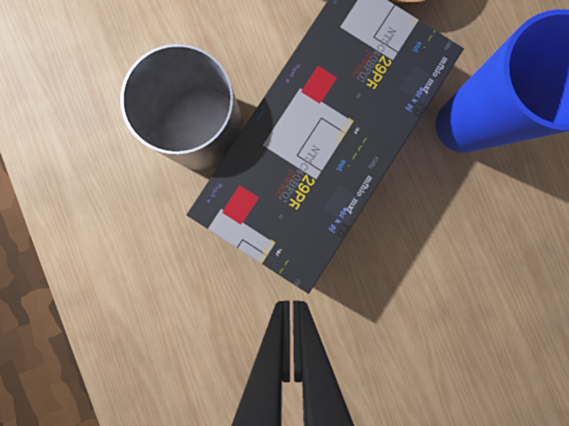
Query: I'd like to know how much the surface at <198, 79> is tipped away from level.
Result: Roughly 89 degrees.
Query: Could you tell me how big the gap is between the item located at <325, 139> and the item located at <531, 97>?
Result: Roughly 0.5 inches.
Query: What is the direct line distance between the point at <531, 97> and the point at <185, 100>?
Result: Roughly 10.2 inches.
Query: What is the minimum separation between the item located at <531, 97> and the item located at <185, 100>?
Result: Roughly 6.0 inches.
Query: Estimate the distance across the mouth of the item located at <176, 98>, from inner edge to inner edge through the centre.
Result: Roughly 2.7 inches.
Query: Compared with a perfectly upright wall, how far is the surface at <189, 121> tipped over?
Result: Roughly 90 degrees.
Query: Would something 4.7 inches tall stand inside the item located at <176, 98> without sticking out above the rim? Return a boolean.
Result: False
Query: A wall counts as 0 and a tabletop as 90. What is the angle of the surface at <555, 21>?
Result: Roughly 6 degrees.
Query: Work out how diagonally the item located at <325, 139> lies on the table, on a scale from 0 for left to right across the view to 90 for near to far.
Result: Roughly 57 degrees.
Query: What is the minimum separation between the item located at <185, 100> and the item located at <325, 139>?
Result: Roughly 0.2 inches.
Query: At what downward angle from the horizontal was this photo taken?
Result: Roughly 88 degrees.
